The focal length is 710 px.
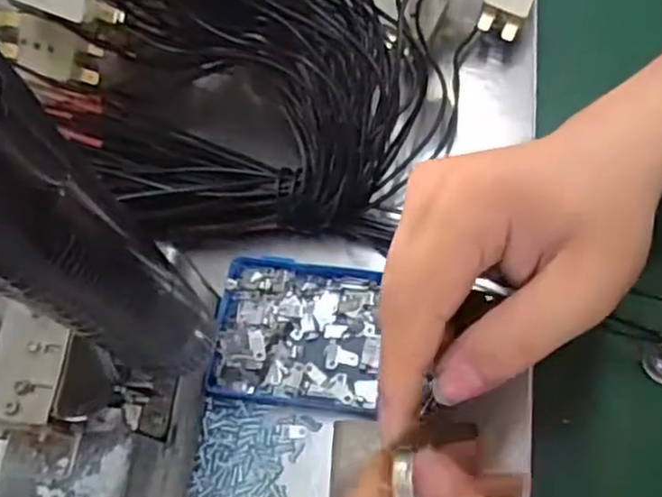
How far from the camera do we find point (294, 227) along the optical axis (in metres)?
0.38

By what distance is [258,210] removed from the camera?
36.7 cm

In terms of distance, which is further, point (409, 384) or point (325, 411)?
point (325, 411)

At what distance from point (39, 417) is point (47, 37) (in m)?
0.21

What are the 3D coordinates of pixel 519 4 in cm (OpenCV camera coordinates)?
(10.8, -13.7, 39.3)

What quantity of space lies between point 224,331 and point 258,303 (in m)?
0.02

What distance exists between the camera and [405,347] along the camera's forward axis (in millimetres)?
214

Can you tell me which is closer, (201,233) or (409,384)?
(409,384)

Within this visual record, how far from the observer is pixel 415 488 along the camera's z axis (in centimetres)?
21.4

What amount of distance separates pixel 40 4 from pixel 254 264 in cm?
14.7

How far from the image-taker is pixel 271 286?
1.193 feet

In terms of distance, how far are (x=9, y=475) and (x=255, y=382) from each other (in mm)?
112

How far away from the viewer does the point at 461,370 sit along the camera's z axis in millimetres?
224

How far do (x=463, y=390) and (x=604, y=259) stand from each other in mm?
63

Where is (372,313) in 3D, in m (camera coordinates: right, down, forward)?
(0.023, 0.033, 0.356)

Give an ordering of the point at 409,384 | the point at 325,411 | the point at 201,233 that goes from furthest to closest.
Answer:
the point at 201,233 > the point at 325,411 > the point at 409,384

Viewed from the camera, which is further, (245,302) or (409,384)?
(245,302)

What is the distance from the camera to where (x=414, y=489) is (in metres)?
0.21

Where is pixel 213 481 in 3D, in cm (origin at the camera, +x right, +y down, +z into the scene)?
(-5.3, 10.9, 33.6)

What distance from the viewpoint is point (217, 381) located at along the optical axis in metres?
0.35

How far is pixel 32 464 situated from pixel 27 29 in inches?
8.68

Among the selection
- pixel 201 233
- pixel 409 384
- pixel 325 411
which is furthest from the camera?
pixel 201 233

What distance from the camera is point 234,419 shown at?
1.133ft
